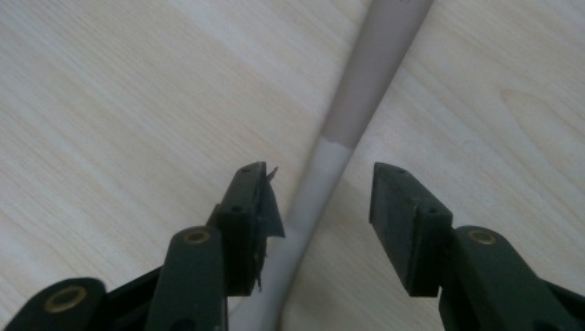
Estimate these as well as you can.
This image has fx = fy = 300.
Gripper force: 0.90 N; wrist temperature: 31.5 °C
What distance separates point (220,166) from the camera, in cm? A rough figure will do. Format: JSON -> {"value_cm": 14}
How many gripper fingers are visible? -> Two gripper fingers are visible.
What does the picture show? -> A dark two-fingered gripper is positioned over a long, two-tone grey object lying on a light wood-grain surface.
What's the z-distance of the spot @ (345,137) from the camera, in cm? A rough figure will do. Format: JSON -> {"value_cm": 13}
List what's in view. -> Dark gripper fingers, a long two-tone grey object, a light wood-grain surface
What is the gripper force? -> The gripper force is 0.90 N.
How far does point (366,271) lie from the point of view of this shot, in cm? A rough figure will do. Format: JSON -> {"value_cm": 14}
